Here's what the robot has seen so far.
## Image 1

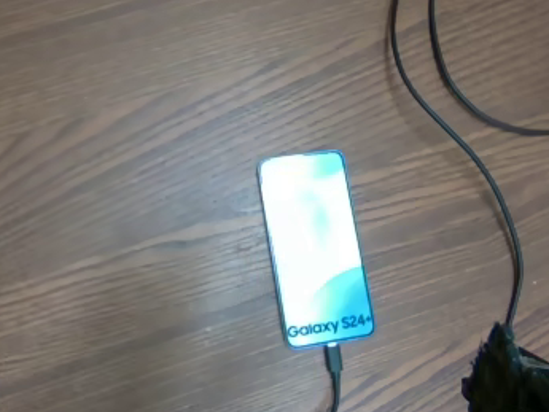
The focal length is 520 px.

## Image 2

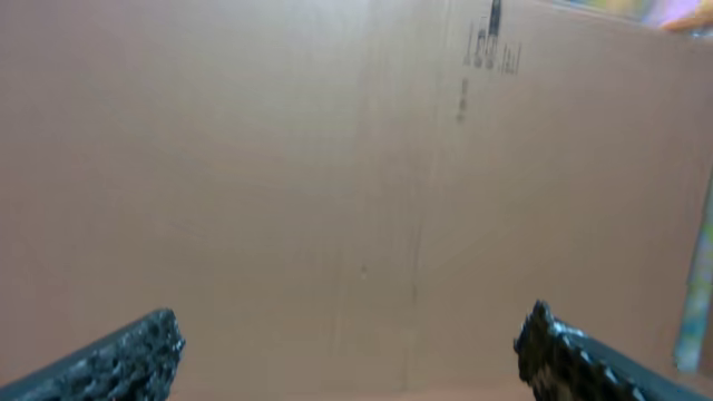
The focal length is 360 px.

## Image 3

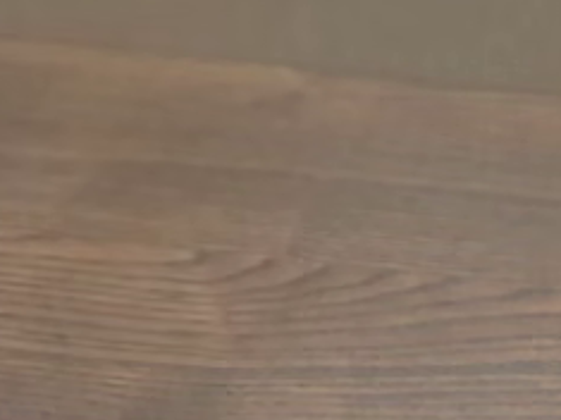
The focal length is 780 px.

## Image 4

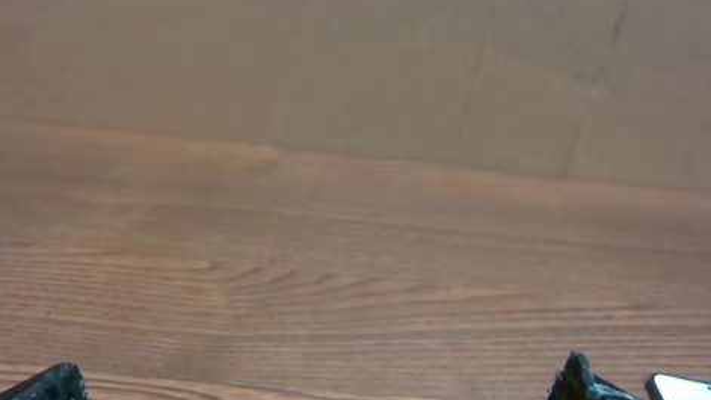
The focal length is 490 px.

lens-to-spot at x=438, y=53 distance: 58.2 cm
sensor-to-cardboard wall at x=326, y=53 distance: 57.8 cm
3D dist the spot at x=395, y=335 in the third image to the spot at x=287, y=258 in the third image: 7.6 cm
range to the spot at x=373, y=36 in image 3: 60.7 cm
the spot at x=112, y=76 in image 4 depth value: 58.4 cm
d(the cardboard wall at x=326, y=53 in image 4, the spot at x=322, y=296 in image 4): 31.9 cm
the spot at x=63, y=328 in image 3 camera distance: 36.1 cm
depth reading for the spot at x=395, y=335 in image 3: 36.1 cm
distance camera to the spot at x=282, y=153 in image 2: 59.8 cm
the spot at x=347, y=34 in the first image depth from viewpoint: 48.1 cm
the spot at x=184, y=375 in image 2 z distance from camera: 59.0 cm
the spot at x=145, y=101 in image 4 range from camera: 59.9 cm
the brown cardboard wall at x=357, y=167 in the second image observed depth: 62.9 cm
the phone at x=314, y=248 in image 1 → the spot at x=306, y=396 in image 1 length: 12.0 cm
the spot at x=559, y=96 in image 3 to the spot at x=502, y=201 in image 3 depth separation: 13.8 cm
